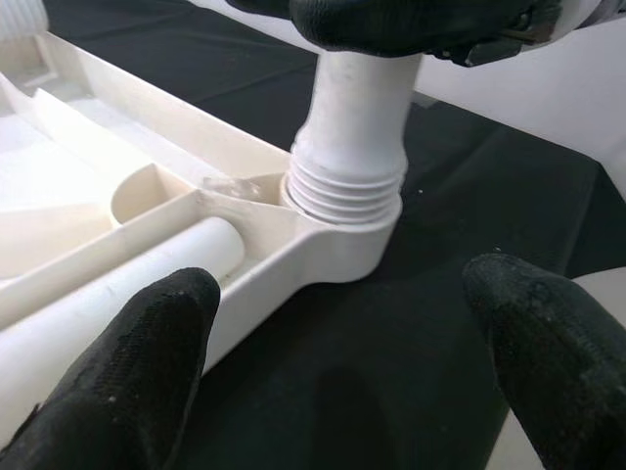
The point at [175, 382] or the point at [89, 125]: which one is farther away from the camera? the point at [89, 125]
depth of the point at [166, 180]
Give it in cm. 20 centimetres
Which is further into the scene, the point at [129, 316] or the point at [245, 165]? the point at [245, 165]
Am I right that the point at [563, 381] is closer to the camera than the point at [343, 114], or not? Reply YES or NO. YES
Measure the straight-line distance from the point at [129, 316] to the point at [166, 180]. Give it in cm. 14 centimetres
